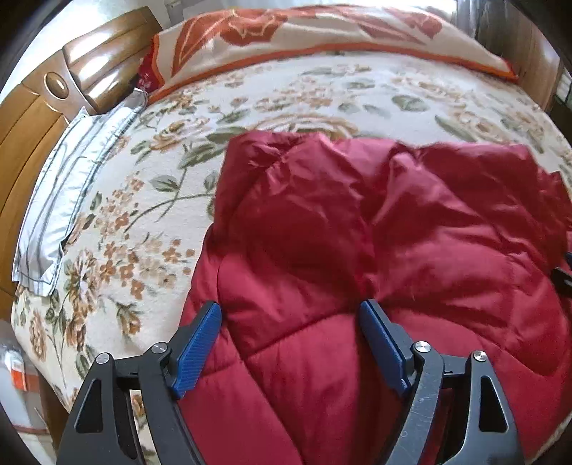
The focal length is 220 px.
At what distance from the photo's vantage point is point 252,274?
0.13 metres

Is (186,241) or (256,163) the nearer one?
(256,163)

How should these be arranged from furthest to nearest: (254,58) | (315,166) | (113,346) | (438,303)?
1. (254,58)
2. (113,346)
3. (315,166)
4. (438,303)

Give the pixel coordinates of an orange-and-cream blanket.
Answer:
(304, 36)

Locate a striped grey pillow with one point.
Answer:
[72,193]

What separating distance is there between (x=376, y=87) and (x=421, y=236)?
1.470 feet

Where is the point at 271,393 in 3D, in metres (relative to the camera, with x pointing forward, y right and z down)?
(0.096, -0.008, 0.077)

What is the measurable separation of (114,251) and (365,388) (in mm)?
390

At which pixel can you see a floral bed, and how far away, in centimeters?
(172, 200), 31.0 centimeters

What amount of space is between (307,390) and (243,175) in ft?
0.45

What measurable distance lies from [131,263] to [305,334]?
0.29 metres

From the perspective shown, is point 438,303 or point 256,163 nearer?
point 438,303

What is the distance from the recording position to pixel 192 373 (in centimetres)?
7.2

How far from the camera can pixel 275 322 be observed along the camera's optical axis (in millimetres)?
112

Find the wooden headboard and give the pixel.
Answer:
(54,93)

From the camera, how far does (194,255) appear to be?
0.835ft

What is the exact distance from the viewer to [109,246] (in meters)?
0.30

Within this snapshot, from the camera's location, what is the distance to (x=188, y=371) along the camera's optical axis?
69mm

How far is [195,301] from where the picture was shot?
0.419ft

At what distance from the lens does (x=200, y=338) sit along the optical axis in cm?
8.7

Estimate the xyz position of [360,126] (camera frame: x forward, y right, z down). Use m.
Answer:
(0.312, 0.119, -0.190)

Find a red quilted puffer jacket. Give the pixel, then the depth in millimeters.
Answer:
(375,250), 125 millimeters
